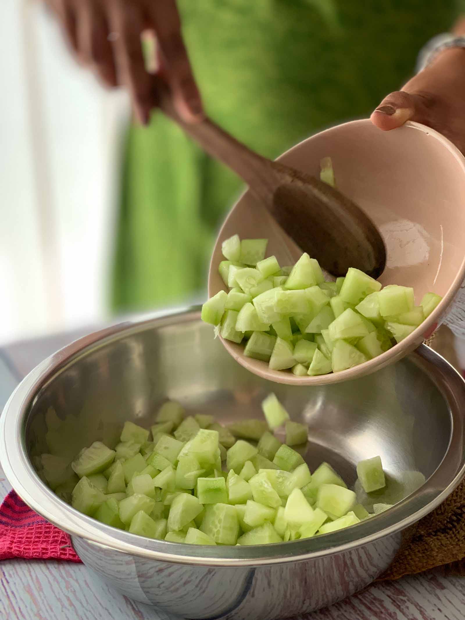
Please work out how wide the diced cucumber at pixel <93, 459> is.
1.7cm

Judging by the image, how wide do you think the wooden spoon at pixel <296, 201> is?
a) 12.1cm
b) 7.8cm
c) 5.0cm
c

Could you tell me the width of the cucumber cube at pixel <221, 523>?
2.1cm

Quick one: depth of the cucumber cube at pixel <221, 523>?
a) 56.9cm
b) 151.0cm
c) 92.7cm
a

